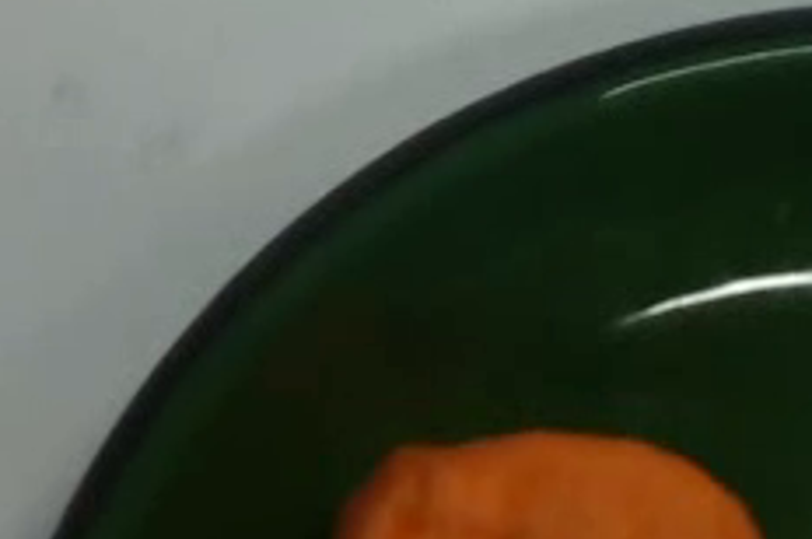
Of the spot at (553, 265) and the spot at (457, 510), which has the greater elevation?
spot at (457, 510)
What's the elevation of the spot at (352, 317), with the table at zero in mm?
23
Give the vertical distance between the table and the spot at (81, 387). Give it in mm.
0
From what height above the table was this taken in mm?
281
